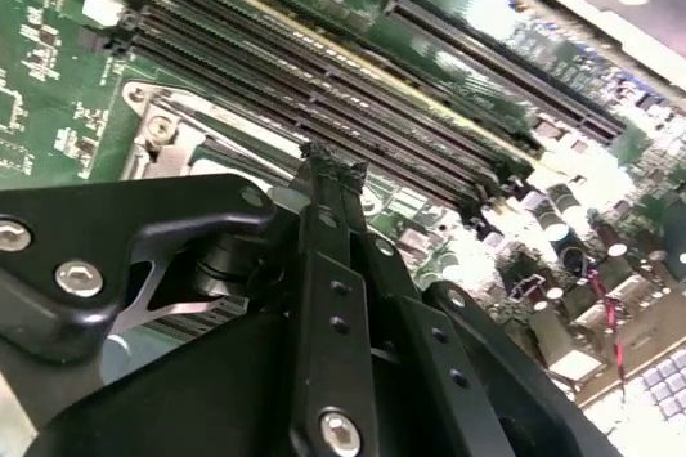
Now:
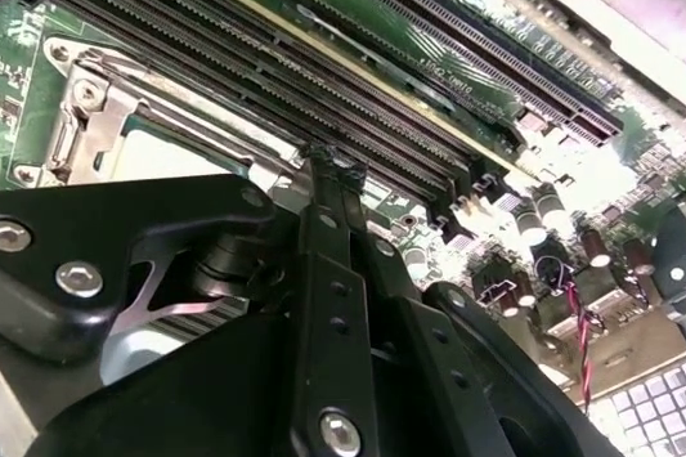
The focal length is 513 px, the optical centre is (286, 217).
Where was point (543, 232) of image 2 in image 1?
[565, 227]
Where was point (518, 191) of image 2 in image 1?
[540, 189]
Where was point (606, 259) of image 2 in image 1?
[623, 248]
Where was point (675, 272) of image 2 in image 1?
[683, 256]
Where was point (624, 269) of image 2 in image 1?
[638, 259]
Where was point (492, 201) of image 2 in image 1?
[519, 199]
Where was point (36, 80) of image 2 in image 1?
[112, 121]
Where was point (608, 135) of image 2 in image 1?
[613, 136]
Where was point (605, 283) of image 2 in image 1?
[623, 273]
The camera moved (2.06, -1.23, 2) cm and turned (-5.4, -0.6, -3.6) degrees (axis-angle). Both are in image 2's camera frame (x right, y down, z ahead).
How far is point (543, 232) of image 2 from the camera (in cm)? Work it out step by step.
In image 1: (565, 227)
Lens distortion: small
Corrected for the turn = (565, 227) rotated by (5.4, 0.6, 3.6) degrees = (573, 196)
Disparity in y = 196 − 232 = -36 px
Pixels from centre = 196 − 217 = -21 px
Depth = (focal length × move down − pixels from centre × move ahead) ÷ disparity = (513 × (-1.23) − (-21) × 2) ÷ (-36) = (-630.99 − (-42)) ÷ (-36) = -588.99 ÷ (-36) = 16.4 cm
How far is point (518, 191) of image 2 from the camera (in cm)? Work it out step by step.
In image 1: (540, 189)
Lens distortion: small
Corrected for the turn = (540, 189) rotated by (5.4, 0.6, 3.6) degrees = (552, 156)
Disparity in y = 156 − 191 = -35 px
Pixels from centre = 156 − 217 = -61 px
Depth = (focal length × move down − pixels from centre × move ahead) ÷ disparity = (513 × (-1.23) − (-61) × 2) ÷ (-35) = (-630.99 − (-122)) ÷ (-35) = -508.99 ÷ (-35) = 14.5 cm
